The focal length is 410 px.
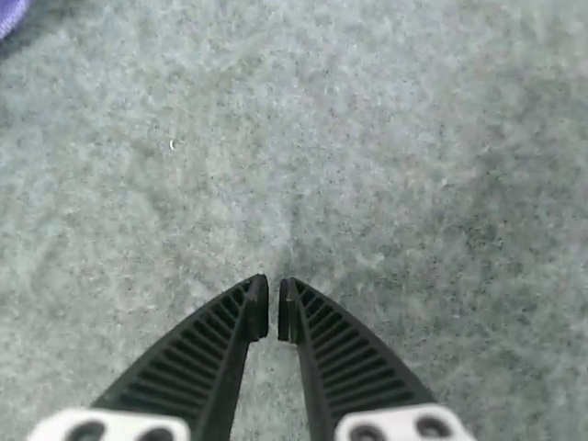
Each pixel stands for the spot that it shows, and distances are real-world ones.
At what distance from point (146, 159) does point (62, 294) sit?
57 mm

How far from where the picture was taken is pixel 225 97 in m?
0.158

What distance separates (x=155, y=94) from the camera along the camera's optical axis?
0.521 feet

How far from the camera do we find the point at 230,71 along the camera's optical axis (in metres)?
0.160

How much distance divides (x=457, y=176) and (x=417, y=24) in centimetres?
6.2

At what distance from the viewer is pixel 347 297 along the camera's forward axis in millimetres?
147

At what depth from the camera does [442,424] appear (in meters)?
0.073

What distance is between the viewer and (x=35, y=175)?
0.507 feet

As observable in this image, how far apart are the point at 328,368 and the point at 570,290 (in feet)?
0.341

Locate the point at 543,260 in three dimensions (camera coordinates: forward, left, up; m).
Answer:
(0.147, -0.085, -0.014)

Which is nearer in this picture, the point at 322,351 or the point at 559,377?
the point at 322,351

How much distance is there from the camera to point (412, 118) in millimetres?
156

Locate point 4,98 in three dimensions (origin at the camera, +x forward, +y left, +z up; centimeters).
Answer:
(15.8, 11.5, 4.7)

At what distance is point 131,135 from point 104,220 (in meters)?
0.033

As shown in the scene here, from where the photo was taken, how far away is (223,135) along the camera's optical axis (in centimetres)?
15.6

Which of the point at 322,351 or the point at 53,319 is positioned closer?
the point at 322,351

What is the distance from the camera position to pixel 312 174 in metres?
0.153

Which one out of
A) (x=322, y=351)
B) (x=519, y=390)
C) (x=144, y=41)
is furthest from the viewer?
(x=144, y=41)

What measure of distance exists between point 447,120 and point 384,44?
0.126ft

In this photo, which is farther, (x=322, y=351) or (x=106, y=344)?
(x=106, y=344)

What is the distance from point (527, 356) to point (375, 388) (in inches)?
3.39

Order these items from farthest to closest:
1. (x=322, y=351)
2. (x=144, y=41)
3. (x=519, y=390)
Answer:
(x=144, y=41) → (x=519, y=390) → (x=322, y=351)

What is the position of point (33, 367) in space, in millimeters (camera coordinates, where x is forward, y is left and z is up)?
(145, 94, -51)
